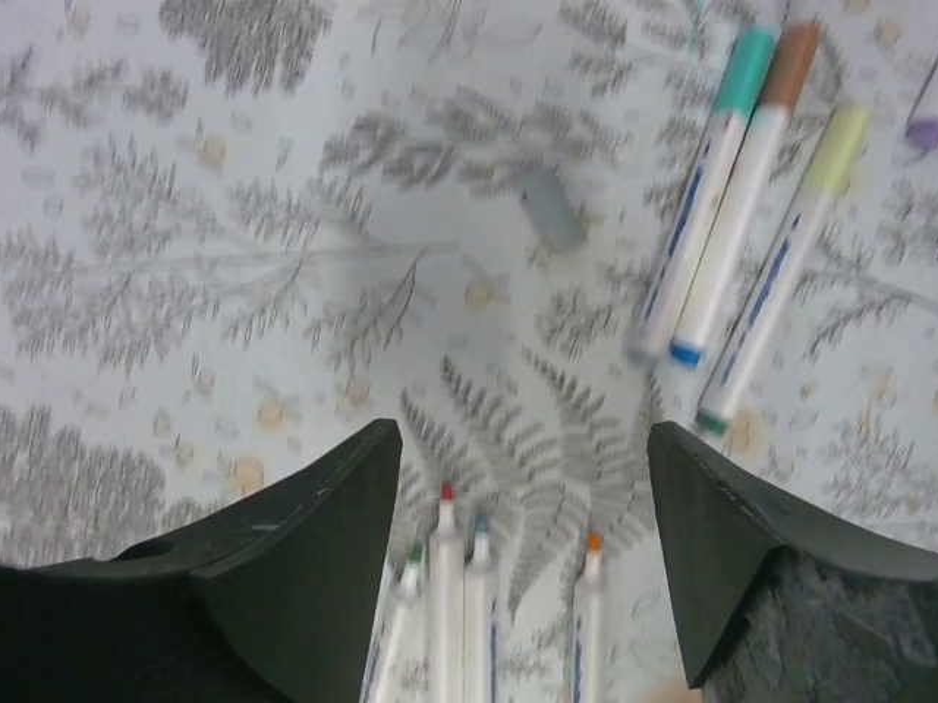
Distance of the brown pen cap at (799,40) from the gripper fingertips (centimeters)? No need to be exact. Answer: I estimate 17 centimeters.
